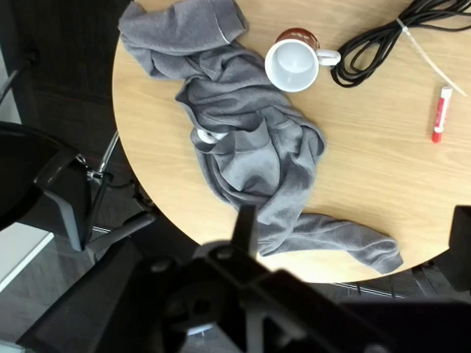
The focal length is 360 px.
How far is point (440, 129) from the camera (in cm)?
73.4
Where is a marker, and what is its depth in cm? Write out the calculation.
Pixel: (441, 115)
Endpoints: (434, 142), (447, 87)
Apparent span = sqrt((447 - 434)^2 + (142 - 87)^2) = 57 px
True span ≈ 11.7 cm
Depth = focal length * true span / apparent span = 360 * 11.7 / 57 = 73.9 cm
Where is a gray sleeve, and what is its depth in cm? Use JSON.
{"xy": [341, 239], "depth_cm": 89.3}
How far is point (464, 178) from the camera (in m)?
0.809
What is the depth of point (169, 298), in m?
0.094
